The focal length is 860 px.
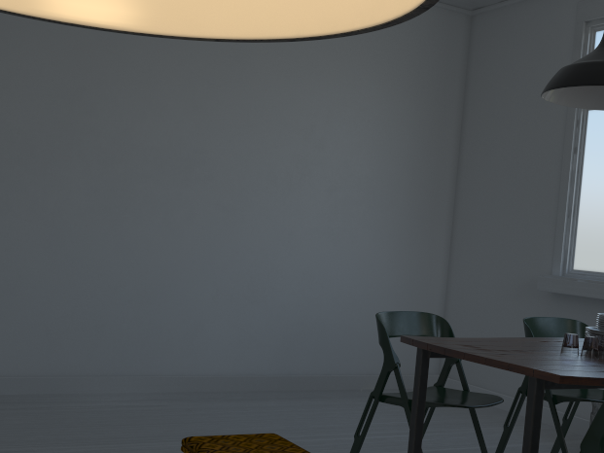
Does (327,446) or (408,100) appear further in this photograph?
(408,100)

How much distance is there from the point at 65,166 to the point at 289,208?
191 cm

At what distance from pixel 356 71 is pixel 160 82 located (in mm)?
1825

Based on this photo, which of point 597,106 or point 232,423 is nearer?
point 597,106

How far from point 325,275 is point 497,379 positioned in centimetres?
179

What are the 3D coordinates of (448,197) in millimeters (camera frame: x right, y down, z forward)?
(1424, -277, 8312)

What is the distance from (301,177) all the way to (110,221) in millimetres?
1710

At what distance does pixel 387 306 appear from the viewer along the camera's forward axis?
8.03m

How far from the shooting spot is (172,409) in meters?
6.38

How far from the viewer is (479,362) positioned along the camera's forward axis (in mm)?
3571

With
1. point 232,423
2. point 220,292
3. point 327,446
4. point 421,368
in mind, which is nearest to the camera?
point 421,368

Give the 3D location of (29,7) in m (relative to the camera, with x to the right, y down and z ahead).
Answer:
(-0.31, -0.25, 1.00)

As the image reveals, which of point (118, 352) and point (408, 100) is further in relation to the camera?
point (408, 100)

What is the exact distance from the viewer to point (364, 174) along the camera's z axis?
25.8 ft

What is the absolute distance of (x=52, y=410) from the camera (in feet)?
19.8

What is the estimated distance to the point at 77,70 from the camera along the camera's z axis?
6.65 m

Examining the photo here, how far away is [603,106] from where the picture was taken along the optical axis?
4.32 m

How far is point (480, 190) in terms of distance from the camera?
8.00 metres

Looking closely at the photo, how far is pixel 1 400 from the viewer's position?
6257mm

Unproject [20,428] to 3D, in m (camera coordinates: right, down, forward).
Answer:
(-1.77, 1.27, 5.48)

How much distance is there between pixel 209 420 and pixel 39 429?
118 centimetres

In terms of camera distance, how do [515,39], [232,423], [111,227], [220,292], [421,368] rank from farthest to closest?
[515,39], [220,292], [111,227], [232,423], [421,368]

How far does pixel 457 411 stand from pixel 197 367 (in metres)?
2.21
